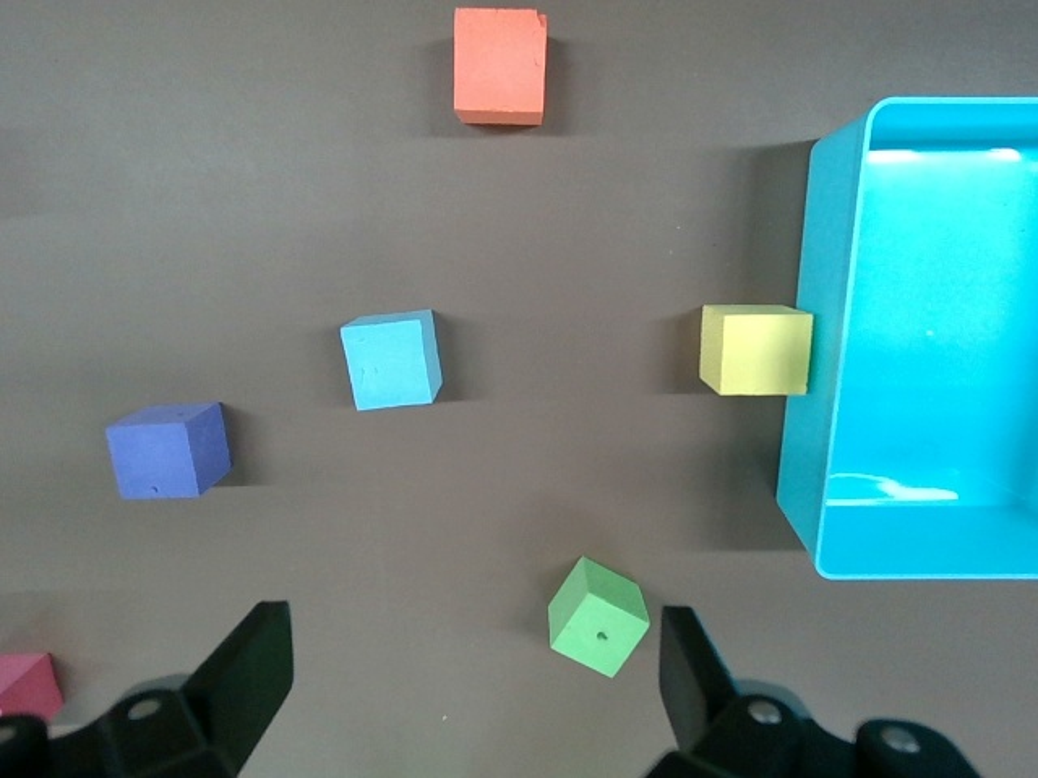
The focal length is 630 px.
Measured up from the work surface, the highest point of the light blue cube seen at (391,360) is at 6.1 centimeters.
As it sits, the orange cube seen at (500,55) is 6.2 centimeters tall.
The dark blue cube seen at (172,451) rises 6.1 centimeters from the work surface.
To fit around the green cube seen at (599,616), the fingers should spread 8.2 centimeters.
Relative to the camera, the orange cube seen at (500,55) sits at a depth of 40.3 centimeters.
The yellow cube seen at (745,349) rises 6.0 centimeters from the work surface.
